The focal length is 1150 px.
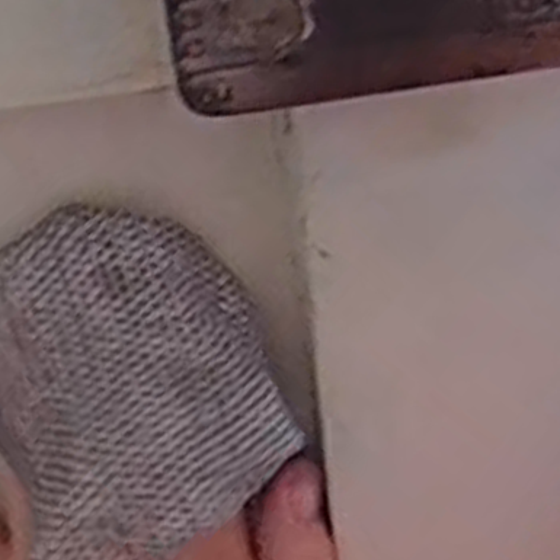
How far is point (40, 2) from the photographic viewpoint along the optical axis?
0.255 metres

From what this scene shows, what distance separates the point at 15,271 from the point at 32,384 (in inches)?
1.16

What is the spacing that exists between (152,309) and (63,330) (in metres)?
0.024

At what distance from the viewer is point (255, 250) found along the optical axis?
306 mm

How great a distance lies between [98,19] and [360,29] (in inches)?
2.41

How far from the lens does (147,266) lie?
0.928 feet

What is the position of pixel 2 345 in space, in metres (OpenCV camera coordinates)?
(-0.068, 0.016, 0.284)

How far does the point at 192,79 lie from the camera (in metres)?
0.241

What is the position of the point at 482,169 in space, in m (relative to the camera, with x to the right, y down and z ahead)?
(0.049, -0.027, 0.282)

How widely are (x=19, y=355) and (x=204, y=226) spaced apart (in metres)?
0.058

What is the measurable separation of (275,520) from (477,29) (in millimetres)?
143

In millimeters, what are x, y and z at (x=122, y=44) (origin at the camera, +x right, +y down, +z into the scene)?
(-36, -54, 262)

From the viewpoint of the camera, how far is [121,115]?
11.64 inches

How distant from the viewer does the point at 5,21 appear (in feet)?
0.842

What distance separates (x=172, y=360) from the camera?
284 mm

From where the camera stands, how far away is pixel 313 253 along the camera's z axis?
0.289 metres

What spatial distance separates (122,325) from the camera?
0.935 ft
